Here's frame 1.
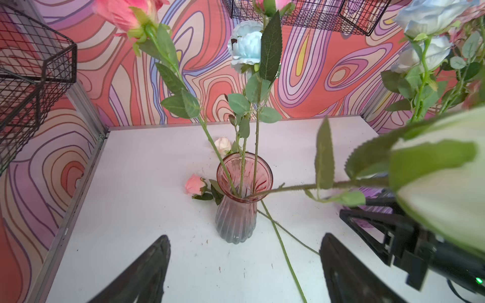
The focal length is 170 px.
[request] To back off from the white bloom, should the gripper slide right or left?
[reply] Left.
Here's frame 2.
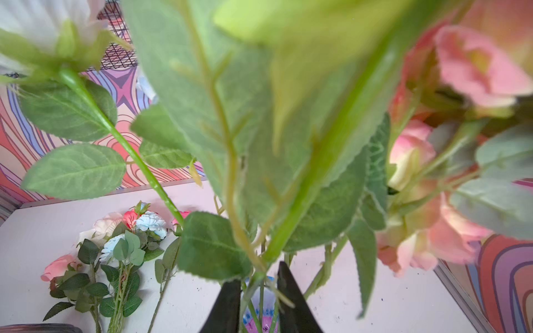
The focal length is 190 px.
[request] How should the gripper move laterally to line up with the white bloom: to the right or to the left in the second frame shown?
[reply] Left.
